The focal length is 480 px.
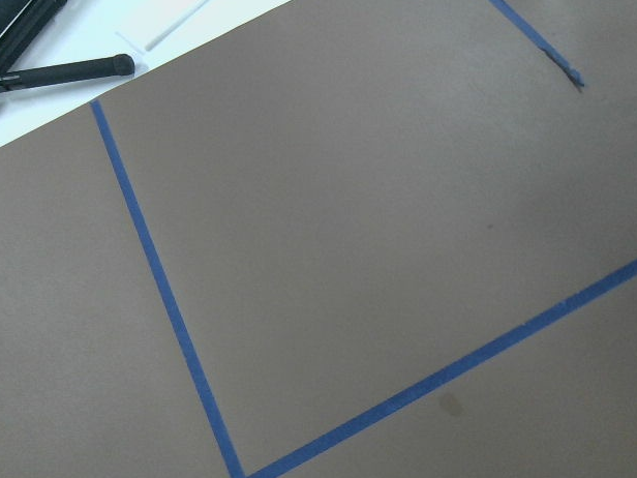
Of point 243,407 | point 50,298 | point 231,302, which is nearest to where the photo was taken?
point 243,407

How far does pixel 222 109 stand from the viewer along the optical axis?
18.57 inches

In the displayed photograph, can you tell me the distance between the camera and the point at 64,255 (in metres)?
0.435

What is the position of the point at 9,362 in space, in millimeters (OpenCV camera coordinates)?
(-260, 104, 403)

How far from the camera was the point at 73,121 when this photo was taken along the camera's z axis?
1.624 ft

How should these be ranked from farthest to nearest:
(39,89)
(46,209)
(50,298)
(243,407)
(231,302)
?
(39,89) > (46,209) > (50,298) > (231,302) > (243,407)

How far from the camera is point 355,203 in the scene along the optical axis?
0.411 meters

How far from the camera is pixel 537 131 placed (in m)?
0.410

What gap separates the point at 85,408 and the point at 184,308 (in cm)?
10.7

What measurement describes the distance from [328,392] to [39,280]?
0.909 ft

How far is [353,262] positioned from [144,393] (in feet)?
0.637

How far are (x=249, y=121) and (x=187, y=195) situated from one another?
3.64 inches

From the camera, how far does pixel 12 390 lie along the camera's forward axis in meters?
0.393

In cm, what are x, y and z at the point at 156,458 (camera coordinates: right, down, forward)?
(-12.0, 16.3, 35.6)

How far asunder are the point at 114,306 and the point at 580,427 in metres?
0.367

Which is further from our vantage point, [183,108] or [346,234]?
[183,108]

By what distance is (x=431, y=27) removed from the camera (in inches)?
18.53

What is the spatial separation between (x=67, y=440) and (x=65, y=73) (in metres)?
0.472

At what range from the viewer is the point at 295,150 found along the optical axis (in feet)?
1.445

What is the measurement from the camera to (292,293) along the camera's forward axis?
1.276 ft

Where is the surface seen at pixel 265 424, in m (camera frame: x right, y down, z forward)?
(-0.039, 0.137, 0.354)

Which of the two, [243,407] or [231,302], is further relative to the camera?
[231,302]

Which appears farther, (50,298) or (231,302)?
(50,298)
